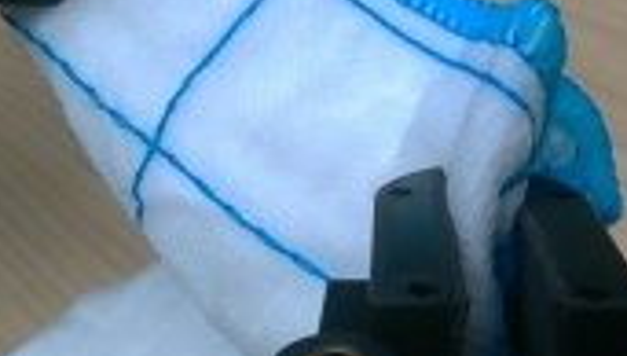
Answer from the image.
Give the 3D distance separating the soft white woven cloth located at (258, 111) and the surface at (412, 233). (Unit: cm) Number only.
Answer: 3.5
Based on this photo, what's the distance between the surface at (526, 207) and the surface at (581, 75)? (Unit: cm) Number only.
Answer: 16.6
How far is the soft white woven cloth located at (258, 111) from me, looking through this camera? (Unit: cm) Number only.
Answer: 11.1
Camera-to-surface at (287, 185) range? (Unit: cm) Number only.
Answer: 10.6
